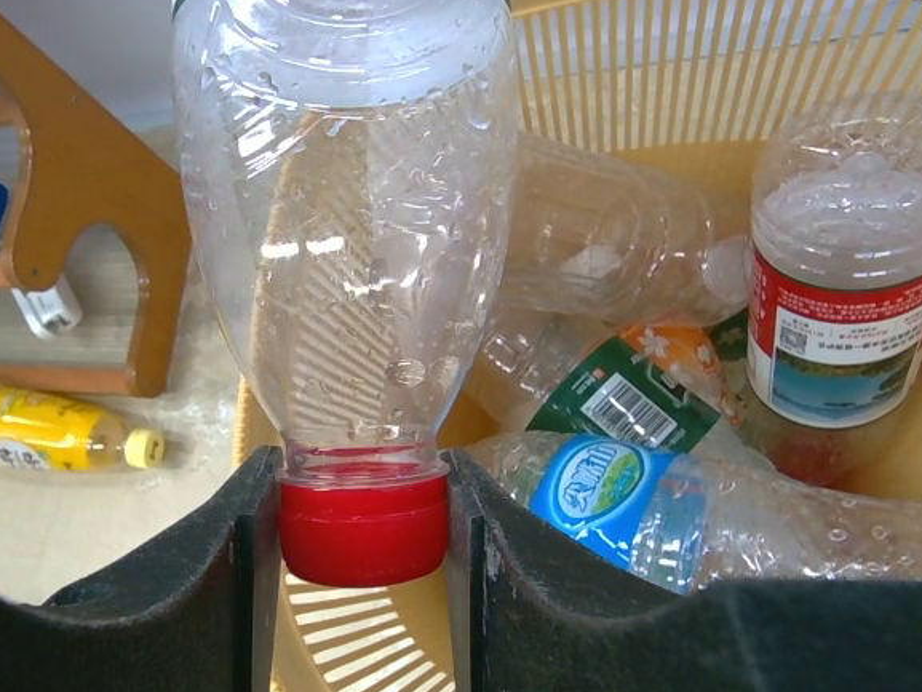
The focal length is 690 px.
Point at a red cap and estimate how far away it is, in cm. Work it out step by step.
Pixel: (365, 532)
Edge pixels: (362, 487), (367, 586)
Apparent span = sqrt((367 - 362)**2 + (586 - 487)**2) = 99 px
Actual span ~ 1.7 cm
Depth = focal length * actual span / apparent span = 690 * 1.7 / 99 = 11.8 cm
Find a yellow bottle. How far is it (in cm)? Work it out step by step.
Pixel: (2, 425)
Edge pixels: (29, 469), (43, 393)
Apparent span = sqrt((43 - 29)**2 + (469 - 393)**2) = 77 px
Actual span ~ 6.1 cm
Depth = focal length * actual span / apparent span = 690 * 6.1 / 77 = 54.7 cm
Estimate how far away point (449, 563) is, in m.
0.127
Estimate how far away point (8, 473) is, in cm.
60.8
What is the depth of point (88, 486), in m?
0.578
